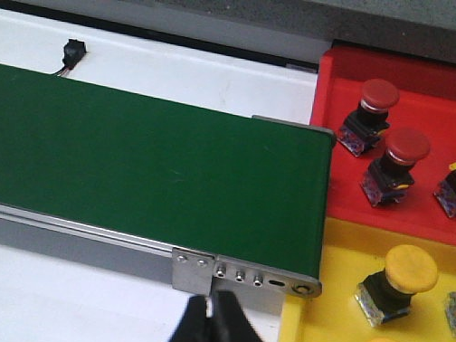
The way the yellow tray near 325,329 must go, vertically in the frame, to land at the red tray near 451,103 is up.
In the camera's frame, moving the red-capped button near 379,92 to where the yellow tray near 325,329 is takes 66 millimetres left, 211 millimetres down and 57 millimetres back.
Compared with the red tray near 451,103, the yellow tray near 325,329 sits to the left in the photo.
